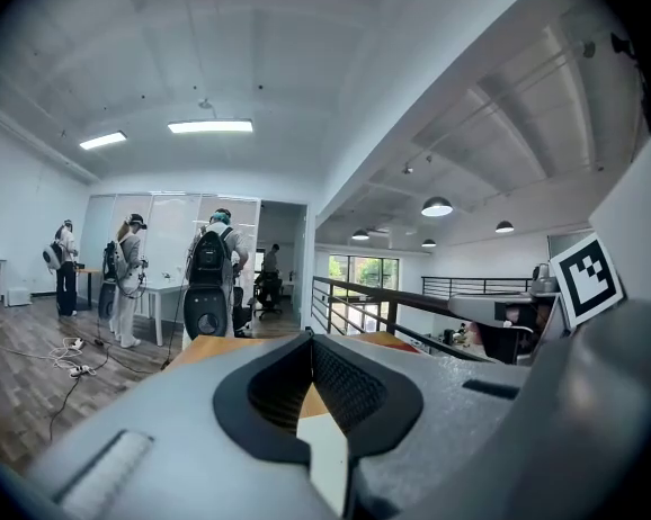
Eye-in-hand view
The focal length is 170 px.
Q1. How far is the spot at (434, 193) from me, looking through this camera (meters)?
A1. approximately 4.369 m

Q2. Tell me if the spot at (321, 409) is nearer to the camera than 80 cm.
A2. yes

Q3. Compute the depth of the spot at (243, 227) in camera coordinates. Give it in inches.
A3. approximately 107.6 in

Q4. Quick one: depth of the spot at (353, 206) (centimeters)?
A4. approximately 553.0 cm

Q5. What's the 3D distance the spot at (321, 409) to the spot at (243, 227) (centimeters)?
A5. approximately 291.8 cm

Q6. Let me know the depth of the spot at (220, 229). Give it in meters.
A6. approximately 1.312 m

